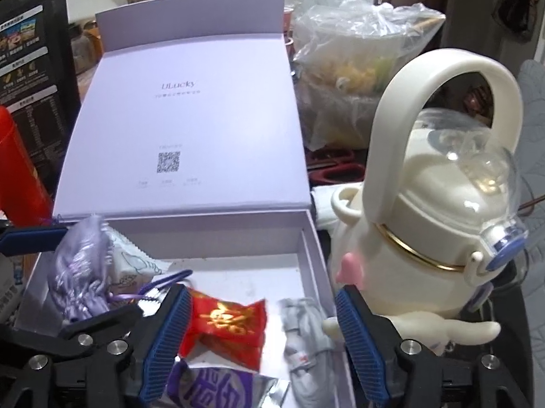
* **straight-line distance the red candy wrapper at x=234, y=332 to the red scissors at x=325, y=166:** 23.1 cm
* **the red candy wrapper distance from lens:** 17.7 cm
